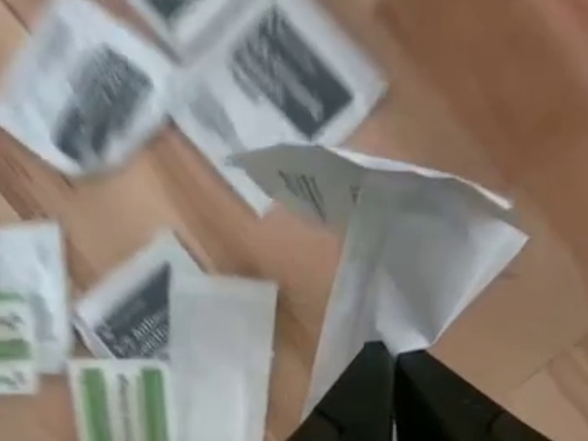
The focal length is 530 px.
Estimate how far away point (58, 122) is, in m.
0.17
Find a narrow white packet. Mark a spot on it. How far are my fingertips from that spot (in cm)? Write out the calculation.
Where the fingertips would meet: at (398, 363), depth: about 10.9 cm
Narrow white packet: at (81, 105), depth: about 17.2 cm
Ahead = object depth - fingertip depth = 17.2 - 10.9 = 6.3 cm
Right of the fingertips: about -9.7 cm
Down from the fingertips: about -7.3 cm
Total distance = sqrt(ahead^2 + right^2 + down^2) = sqrt(6.3^2 + (-9.7)^2 + (-7.3)^2) = 13.7 cm
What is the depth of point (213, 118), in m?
0.17
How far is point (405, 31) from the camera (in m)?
0.16
